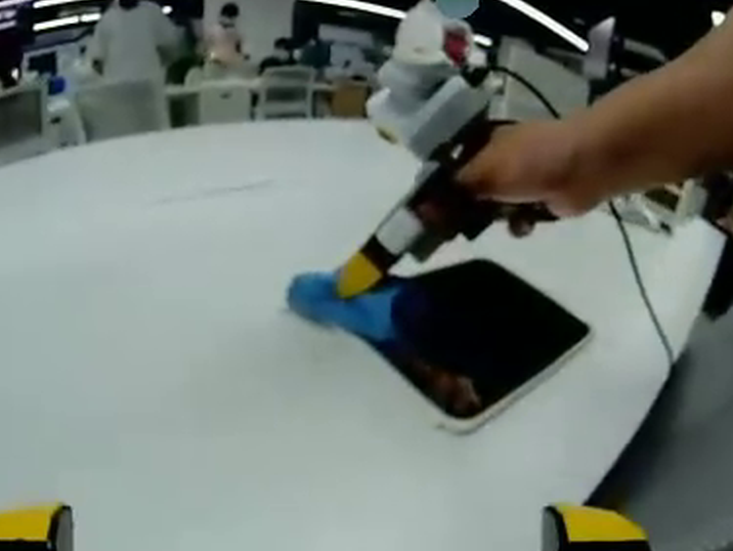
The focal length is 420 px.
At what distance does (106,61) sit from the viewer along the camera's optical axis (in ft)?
6.106

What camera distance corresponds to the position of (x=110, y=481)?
0.174 m

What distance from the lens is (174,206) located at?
524 mm

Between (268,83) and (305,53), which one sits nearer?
(268,83)

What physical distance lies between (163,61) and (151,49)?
0.143 metres

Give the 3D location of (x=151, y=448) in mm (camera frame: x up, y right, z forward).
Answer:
(-99, -123, 201)

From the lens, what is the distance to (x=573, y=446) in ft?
0.830

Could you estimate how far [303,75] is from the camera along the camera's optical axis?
10.265 feet

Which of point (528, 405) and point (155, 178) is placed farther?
point (155, 178)

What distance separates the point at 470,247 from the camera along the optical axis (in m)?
0.521

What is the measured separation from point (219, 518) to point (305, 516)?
0.045 metres

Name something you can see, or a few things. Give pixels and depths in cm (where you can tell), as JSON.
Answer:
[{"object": "dark mirror", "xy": [481, 335]}, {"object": "white table", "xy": [100, 358], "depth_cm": 25.5}]

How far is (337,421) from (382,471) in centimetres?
4.5

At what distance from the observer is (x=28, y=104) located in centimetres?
130.6

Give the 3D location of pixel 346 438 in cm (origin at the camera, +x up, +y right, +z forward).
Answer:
(-9.7, -1.0, 23.6)

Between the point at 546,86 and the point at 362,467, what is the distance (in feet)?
4.906

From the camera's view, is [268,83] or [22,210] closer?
[22,210]

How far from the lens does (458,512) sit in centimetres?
20.0
